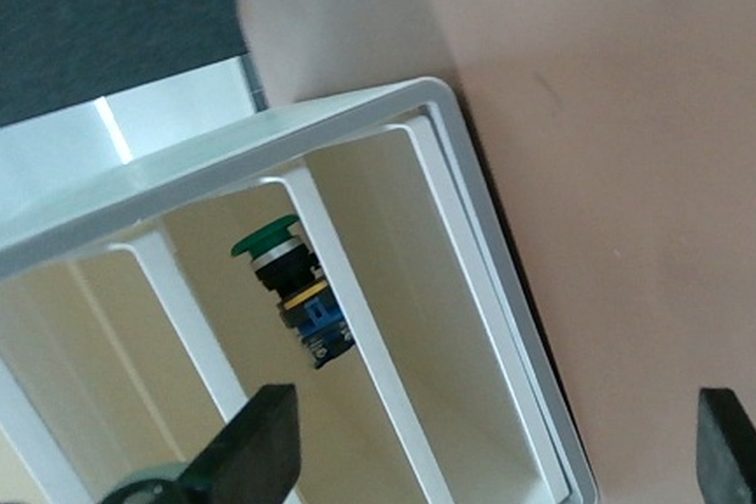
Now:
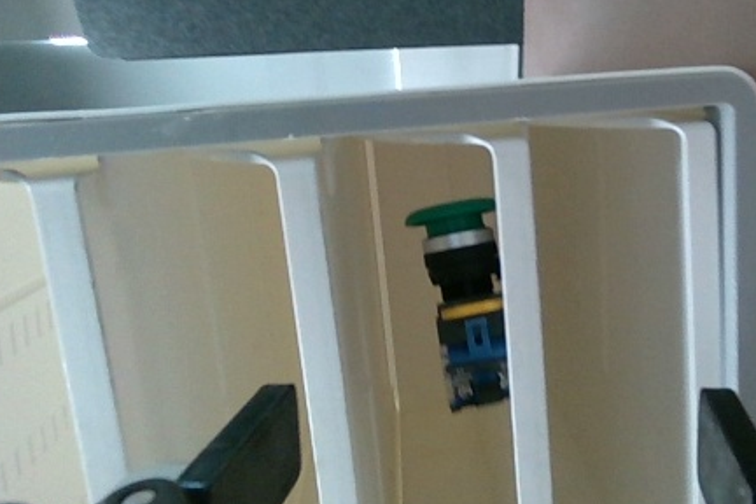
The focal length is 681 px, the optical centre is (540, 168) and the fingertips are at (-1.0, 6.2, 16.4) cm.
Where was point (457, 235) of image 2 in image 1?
[275, 249]
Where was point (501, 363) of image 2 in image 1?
[340, 323]
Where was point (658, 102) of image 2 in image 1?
[387, 113]
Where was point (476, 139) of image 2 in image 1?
[270, 178]
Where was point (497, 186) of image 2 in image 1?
[297, 205]
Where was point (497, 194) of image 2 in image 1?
[298, 211]
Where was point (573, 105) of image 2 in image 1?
[331, 134]
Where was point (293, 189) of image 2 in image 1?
[151, 257]
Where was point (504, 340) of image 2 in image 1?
[338, 306]
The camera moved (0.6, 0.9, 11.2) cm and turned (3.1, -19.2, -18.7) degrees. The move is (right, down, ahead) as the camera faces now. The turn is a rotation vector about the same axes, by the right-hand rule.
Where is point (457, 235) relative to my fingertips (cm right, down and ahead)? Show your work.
Same point in image 1: (275, 249)
Lens distortion: small, but the parallax is too slight for a reliable depth
Depth by eye ≈ 26.4 cm
Right of the camera = (x − centre x) × depth ÷ focal length = (457 − 540) × 26.4 ÷ 681 = -3.2 cm
Down from the camera = (y − centre y) × depth ÷ focal length = (235 − 168) × 26.4 ÷ 681 = 2.6 cm
Offset = (right, down, depth) − fingertips = (-3.2, 2.6, 26.4) − (-1.0, 6.2, 16.4) = (-2.2, -3.6, 10.0) cm
Between the fingers? no
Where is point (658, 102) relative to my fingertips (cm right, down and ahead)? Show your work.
Same point in image 1: (387, 113)
Lens distortion: small
Without the rotation = (387, 113) rotated by (-3.1, 19.2, 18.7) degrees = (634, 142)
Parallax in y = 142 − 102 = 40 px
Pixels from centre = 142 − 168 = -26 px
Depth = (focal length × move down − pixels from centre × move ahead) ÷ parallax = (681 × 0.9 − (-26) × 11.2) ÷ 40 = (612.9 − (-291.2)) ÷ 40 = 904.1 ÷ 40 = 22.6 cm
Right of the camera = (x − centre x) × depth ÷ focal length = (658 − 540) × 22.6 ÷ 681 = 3.9 cm
Down from the camera = (y − centre y) × depth ÷ focal length = (102 − 168) × 22.6 ÷ 681 = -2.2 cm
Offset = (right, down, depth) − fingertips = (3.9, -2.2, 22.6) − (-1.0, 6.2, 16.4) = (4.9, -8.4, 6.2) cm
Between the fingers? no
